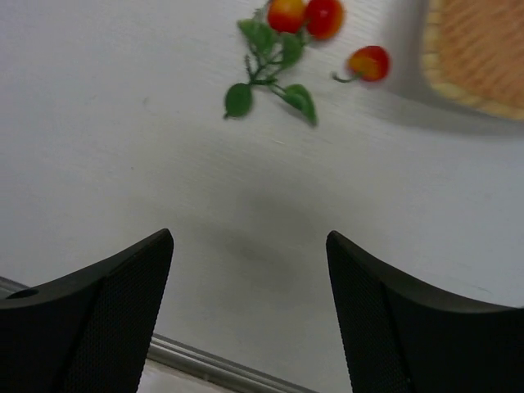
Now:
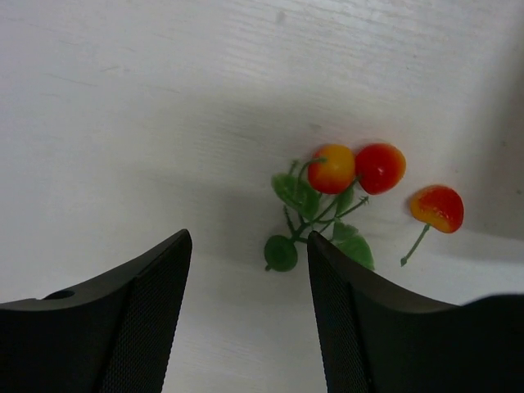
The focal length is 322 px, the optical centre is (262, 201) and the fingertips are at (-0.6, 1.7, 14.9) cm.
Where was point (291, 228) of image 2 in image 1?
[249, 73]
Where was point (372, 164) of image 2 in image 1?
[318, 10]
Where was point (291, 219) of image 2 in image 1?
[251, 64]
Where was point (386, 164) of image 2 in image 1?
[329, 8]
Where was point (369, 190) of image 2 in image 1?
[315, 35]
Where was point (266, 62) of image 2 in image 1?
out of view
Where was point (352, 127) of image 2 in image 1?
out of view
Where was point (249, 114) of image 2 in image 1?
out of view
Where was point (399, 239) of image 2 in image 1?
[339, 99]
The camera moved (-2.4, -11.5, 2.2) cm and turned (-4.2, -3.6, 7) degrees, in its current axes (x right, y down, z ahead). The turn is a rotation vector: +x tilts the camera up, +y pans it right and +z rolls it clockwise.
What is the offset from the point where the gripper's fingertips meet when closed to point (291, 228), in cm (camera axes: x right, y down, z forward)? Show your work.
Match in image 1: (249, 73)
Lens distortion: small
Corrected for the turn = (249, 73) rotated by (4.2, 3.6, -7) degrees = (252, 47)
Parallax in y = 47 - 228 = -181 px
Pixels from centre = 47 - 201 = -154 px
Depth = (focal length * move down - pixels from centre * move ahead) / parallax = (322 * (-11.5) - (-154) * 2.2) / (-181) = (-3703 - (-338.8)) / (-181) = -3364.2 / (-181) = 18.6 cm
Right of the camera = (x - centre x) * depth / focal length = (291 - 262) * 18.6 / 322 = 1.7 cm
Down from the camera = (y - centre y) * depth / focal length = (228 - 201) * 18.6 / 322 = 1.6 cm
Offset = (right, down, depth) - fingertips = (1.7, 1.6, 18.6) - (-0.6, 1.7, 14.9) = (2.3, -0.1, 3.7) cm
Between the fingers? no
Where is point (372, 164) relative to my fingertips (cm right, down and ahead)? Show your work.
Match in image 1: (318, 10)
Lens distortion: small
Corrected for the turn = (318, 10) rotated by (4.2, 3.6, -7) degrees = (316, -33)
Parallax in y = -33 - 164 = -197 px
Pixels from centre = -33 - 201 = -234 px
Depth = (focal length * move down - pixels from centre * move ahead) / parallax = (322 * (-11.5) - (-234) * 2.2) / (-197) = (-3703 - (-514.8)) / (-197) = -3188.2 / (-197) = 16.2 cm
Right of the camera = (x - centre x) * depth / focal length = (372 - 262) * 16.2 / 322 = 5.5 cm
Down from the camera = (y - centre y) * depth / focal length = (164 - 201) * 16.2 / 322 = -1.9 cm
Offset = (right, down, depth) - fingertips = (5.5, -1.9, 16.2) - (-0.6, 1.7, 14.9) = (6.1, -3.6, 1.3) cm
Between the fingers? no
